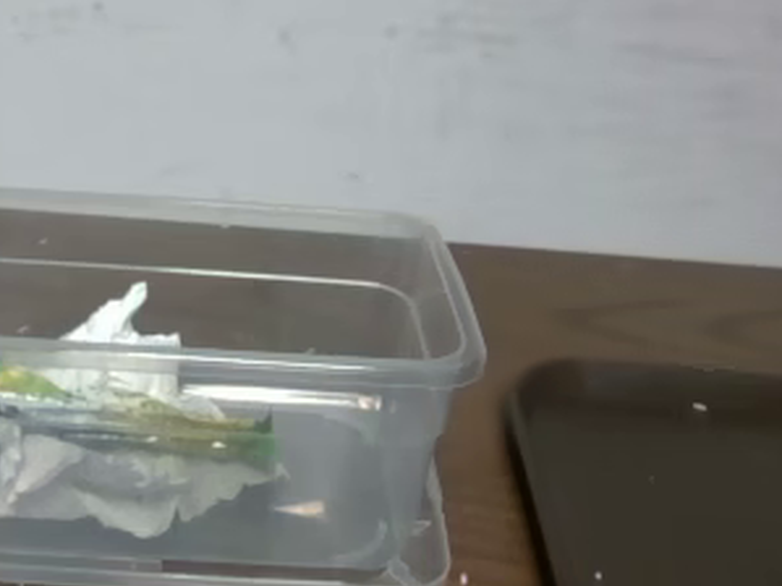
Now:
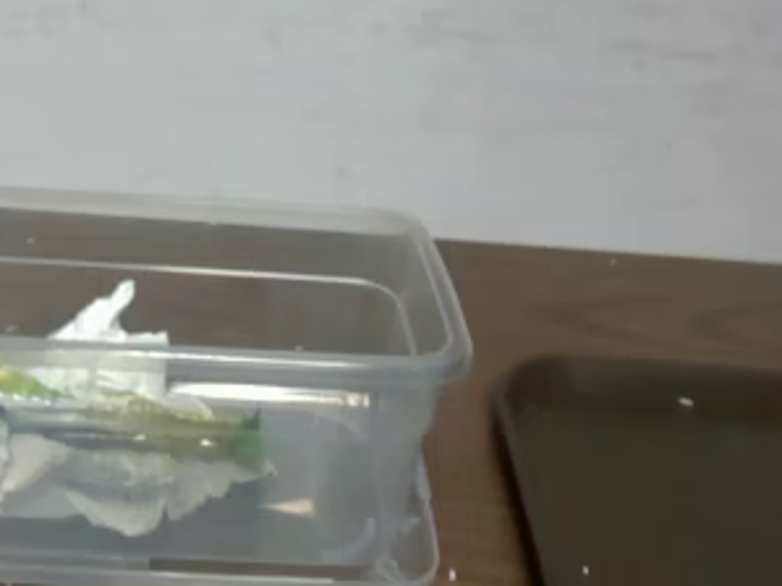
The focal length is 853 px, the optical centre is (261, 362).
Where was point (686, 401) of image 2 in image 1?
[700, 406]
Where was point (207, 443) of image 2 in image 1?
[219, 445]
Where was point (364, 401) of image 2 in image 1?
[376, 404]
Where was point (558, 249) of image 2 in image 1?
[570, 253]
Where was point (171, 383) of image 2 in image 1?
[183, 385]
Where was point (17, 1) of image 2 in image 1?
[30, 3]
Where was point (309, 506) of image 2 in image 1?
[321, 508]
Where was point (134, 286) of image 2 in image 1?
[146, 288]
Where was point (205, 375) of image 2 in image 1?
[217, 377]
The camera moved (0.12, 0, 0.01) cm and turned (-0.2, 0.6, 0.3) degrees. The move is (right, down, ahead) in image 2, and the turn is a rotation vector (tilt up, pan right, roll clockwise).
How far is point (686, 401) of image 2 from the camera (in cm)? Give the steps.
Match in image 1: (700, 406)
Lens distortion: small
With the camera's turn undone = (700, 406) rotated by (0.2, -0.6, -0.3) degrees = (689, 401)
Disparity in x = 689 − 686 = 3 px, too small to triangulate
Depth ≈ 44.5 cm
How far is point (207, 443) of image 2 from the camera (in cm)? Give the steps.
Match in image 1: (219, 445)
Lens distortion: small
With the camera's turn undone = (219, 445) rotated by (0.2, -0.6, -0.3) degrees = (210, 442)
Disparity in x = 210 − 207 = 3 px, too small to triangulate
Depth ≈ 29.1 cm
